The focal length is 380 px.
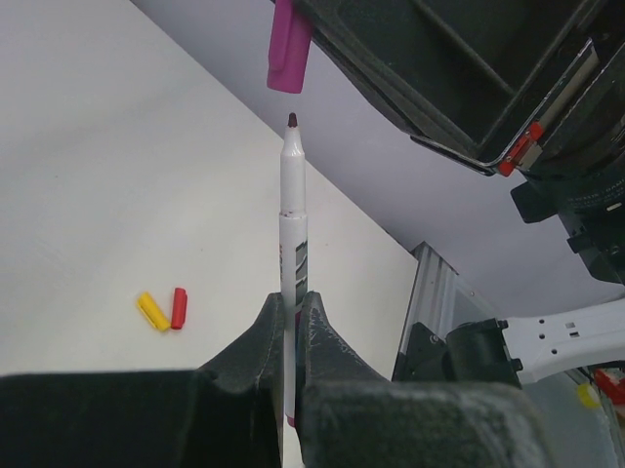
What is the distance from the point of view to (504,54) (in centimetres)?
12.9

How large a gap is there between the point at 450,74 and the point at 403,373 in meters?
0.469

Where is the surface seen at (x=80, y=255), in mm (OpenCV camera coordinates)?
(-225, 18, 357)

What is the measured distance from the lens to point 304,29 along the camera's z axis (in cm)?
10.6

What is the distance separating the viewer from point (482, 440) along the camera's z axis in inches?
1.24

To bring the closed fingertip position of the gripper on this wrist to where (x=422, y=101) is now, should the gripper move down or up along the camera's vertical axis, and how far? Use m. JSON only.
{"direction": "up", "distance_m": 0.068}

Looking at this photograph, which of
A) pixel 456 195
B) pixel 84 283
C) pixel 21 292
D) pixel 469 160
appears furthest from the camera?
pixel 456 195

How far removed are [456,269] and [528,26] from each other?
66.4cm

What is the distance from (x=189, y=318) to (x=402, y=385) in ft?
1.272

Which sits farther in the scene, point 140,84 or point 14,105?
point 140,84

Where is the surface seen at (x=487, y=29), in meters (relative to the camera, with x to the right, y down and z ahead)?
(0.056, -0.068, 0.123)

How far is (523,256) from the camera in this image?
682 mm

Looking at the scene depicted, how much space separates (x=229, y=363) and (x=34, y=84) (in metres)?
0.499

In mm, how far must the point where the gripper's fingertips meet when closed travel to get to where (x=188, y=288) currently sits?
291

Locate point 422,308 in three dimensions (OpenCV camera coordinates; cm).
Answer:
(17.2, 11.7, 62.3)

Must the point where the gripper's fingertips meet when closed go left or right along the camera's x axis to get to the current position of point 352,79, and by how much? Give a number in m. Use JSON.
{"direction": "right", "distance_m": 0.021}

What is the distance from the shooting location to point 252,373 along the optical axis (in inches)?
2.95

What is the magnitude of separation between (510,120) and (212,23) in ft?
2.106

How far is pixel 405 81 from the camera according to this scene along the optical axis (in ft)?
0.386

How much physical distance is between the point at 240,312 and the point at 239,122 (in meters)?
0.330

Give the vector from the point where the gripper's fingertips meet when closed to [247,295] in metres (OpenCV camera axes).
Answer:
(-0.074, 0.044, 0.298)

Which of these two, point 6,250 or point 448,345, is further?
point 448,345

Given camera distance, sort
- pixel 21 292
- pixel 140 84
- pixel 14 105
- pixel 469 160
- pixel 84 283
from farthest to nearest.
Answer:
pixel 140 84
pixel 14 105
pixel 84 283
pixel 21 292
pixel 469 160

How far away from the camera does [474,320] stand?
696mm

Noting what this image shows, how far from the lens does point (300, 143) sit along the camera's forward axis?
125mm

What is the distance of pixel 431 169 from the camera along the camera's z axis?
2.125ft

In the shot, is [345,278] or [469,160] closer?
[469,160]
